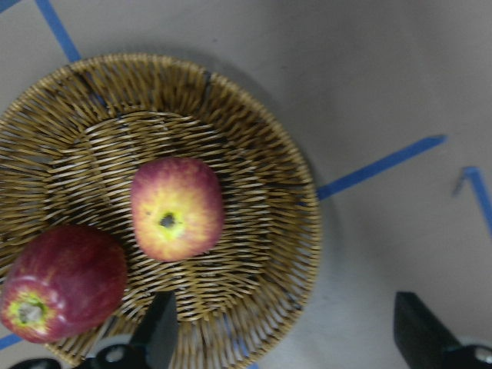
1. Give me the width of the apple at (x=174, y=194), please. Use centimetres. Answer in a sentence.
The span of the apple at (x=174, y=194) from edge to edge is 5.7 centimeters.
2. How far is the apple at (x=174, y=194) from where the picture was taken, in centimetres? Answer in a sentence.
The distance between the camera and the apple at (x=174, y=194) comes out to 21.8 centimeters.
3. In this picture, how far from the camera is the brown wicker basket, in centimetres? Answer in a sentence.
The image puts the brown wicker basket at a depth of 26.5 centimeters.
